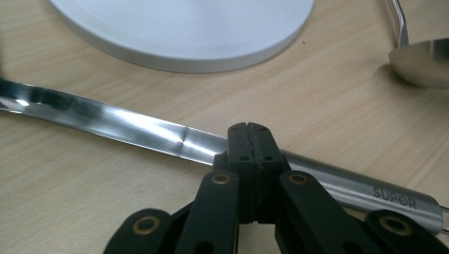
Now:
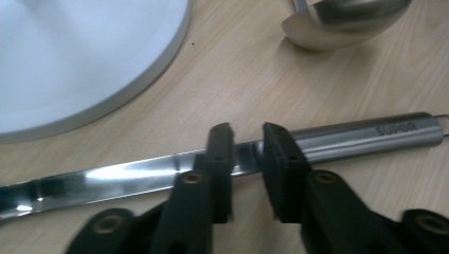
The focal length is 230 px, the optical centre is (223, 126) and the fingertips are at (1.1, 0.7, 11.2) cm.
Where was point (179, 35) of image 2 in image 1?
[296, 32]
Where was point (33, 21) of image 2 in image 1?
out of view
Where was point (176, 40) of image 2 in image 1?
[293, 35]
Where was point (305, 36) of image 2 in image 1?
[414, 66]
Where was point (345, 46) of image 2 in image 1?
[439, 87]
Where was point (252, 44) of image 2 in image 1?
[353, 61]
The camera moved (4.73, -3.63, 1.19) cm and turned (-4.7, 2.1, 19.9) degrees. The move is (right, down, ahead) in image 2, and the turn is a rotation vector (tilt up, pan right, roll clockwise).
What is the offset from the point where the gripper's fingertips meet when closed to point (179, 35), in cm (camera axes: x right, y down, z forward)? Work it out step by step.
Same point in image 1: (296, 32)
Lens distortion: small
With the camera's turn undone = (296, 32) rotated by (4.7, -2.1, -19.9) degrees = (249, -8)
Disparity in x = 249 − 179 = 70 px
Pixels from centre = 249 − 223 = 26 px
Depth = (focal length × move right − pixels from centre × move ahead) / disparity = (230 × 4.73 − 26 × 1.19) / 70 = (1087.9 − 30.94) / 70 = 1056.96 / 70 = 15.1 cm
Right of the camera = (x − centre x) × depth / focal length = (179 − 223) × 15.1 / 230 = -2.9 cm
Down from the camera = (y − centre y) × depth / focal length = (35 − 126) × 15.1 / 230 = -6.0 cm
Offset = (right, down, depth) − fingertips = (-2.9, -6.0, 15.1) − (1.1, 0.7, 11.2) = (-4.0, -6.7, 3.9) cm
If I closed now, would that point be between the fingertips? no
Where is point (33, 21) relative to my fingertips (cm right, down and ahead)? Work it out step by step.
Same point in image 1: out of view, so can't triangulate
Estimated depth ≈ 14.1 cm
Right of the camera ≈ -11.8 cm
Down from the camera ≈ -6.5 cm
Offset = (right, down, depth) − fingertips = (-11.8, -6.5, 14.1) − (1.1, 0.7, 11.2) = (-12.9, -7.2, 2.9) cm
If I closed now, would that point be between the fingertips? no
